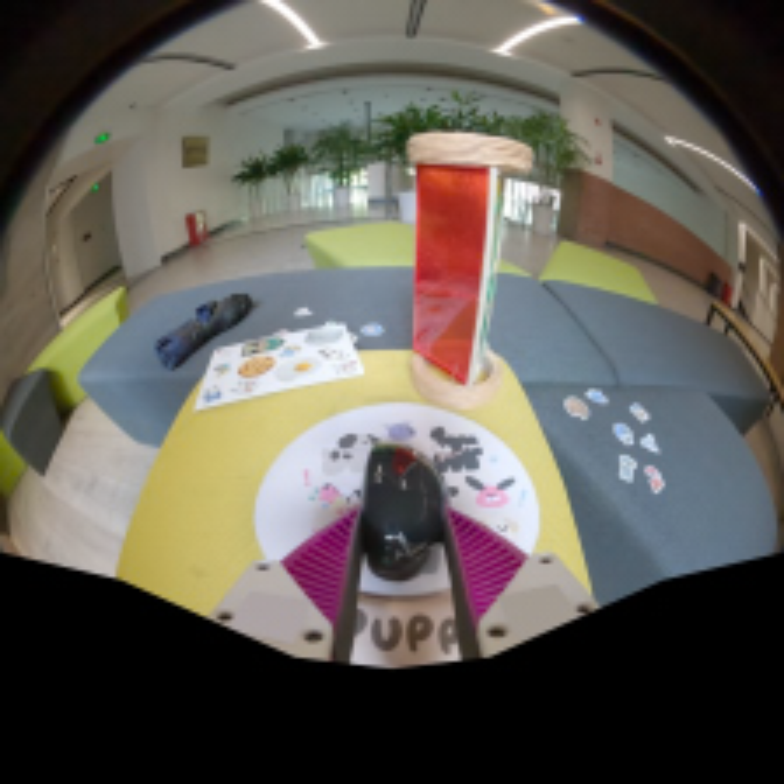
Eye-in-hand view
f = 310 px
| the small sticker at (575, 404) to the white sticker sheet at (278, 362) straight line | 0.402m |
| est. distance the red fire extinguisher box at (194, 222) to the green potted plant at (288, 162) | 2.092m |
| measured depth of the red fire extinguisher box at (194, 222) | 3.485m |
